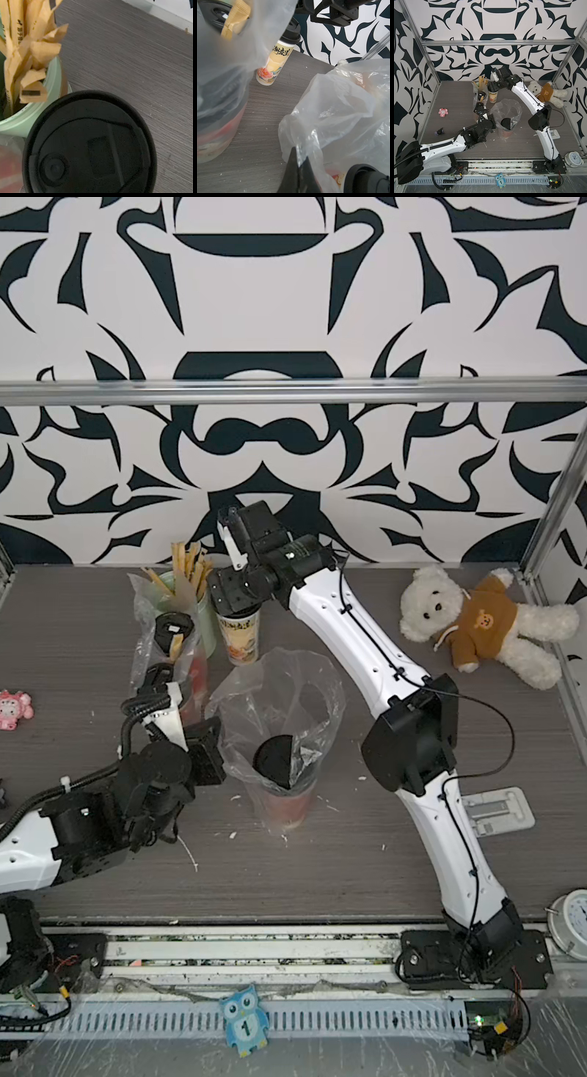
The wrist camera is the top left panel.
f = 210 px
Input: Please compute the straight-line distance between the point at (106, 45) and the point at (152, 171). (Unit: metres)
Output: Around 0.255 metres, point to point.
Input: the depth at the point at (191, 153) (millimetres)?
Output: Its depth is about 307 millimetres.
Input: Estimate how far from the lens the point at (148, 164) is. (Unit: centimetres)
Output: The point at (148, 164) sits about 12.3 centimetres away.
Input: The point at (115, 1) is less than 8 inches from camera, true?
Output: no
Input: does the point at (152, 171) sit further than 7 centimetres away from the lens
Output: yes
